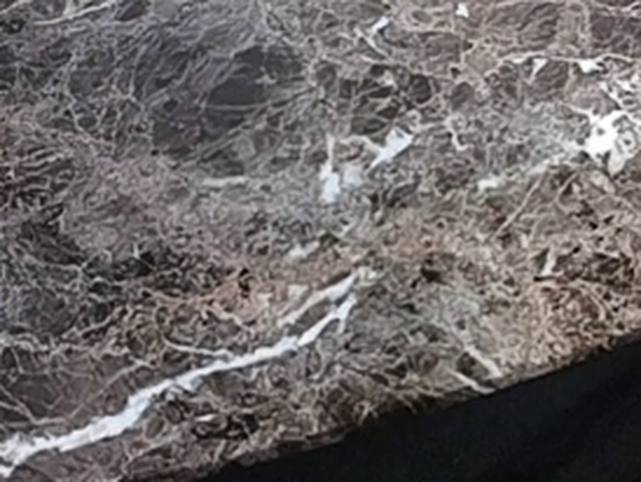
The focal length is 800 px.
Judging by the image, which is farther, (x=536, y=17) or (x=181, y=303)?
(x=536, y=17)

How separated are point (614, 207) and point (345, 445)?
0.14 metres

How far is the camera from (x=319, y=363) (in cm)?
29.8

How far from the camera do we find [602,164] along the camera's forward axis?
317 mm

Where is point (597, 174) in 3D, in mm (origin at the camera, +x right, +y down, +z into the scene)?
(114, -27, 317)

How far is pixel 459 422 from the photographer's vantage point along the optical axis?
28.9cm

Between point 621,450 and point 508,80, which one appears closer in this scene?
point 621,450

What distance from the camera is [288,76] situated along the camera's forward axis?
1.076 ft

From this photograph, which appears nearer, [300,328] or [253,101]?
[300,328]

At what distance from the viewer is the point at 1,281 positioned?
30.5cm

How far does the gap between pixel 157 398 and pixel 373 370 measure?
3.19 inches

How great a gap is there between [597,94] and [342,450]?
0.597 feet

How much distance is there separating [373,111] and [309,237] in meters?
0.06

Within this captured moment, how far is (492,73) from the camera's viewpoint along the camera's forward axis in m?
0.33

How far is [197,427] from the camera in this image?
291mm

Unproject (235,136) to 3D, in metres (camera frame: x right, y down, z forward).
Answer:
(-0.035, -0.042, 0.321)

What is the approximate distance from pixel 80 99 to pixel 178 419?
0.14 m

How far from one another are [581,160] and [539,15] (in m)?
0.07

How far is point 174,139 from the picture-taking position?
0.32 metres

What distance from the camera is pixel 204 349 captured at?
0.30 meters

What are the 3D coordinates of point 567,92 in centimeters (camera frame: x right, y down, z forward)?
(10.5, -6.3, 32.6)
